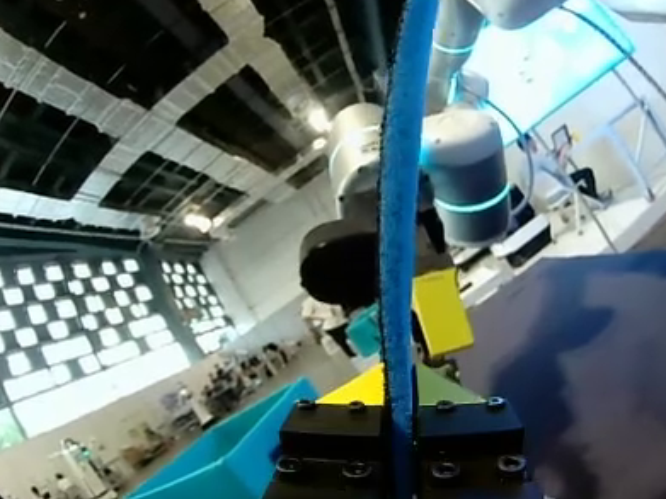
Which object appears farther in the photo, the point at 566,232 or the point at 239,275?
the point at 239,275

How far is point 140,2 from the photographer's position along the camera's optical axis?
3749 mm

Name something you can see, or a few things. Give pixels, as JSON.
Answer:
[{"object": "blue insole", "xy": [402, 203]}]

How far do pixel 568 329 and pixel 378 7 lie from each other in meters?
6.28

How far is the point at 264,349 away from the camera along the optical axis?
778.4 centimetres

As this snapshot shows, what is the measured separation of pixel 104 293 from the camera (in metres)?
7.22

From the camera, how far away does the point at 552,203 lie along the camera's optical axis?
316.5 centimetres

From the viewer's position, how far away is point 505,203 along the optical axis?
1.313 ft

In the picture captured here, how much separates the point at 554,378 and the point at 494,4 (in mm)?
444

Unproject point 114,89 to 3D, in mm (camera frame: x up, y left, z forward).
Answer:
(2321, 3505, 4433)

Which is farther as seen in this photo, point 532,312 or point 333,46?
point 333,46

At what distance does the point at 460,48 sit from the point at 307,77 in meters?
6.94

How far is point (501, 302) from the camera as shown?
799 mm

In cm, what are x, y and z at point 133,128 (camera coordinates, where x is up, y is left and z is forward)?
(191.9, 346.1, 518.5)

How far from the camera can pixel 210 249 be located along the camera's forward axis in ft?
29.12

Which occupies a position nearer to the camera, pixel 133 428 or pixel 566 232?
pixel 566 232

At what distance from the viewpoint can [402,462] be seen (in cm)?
7.6
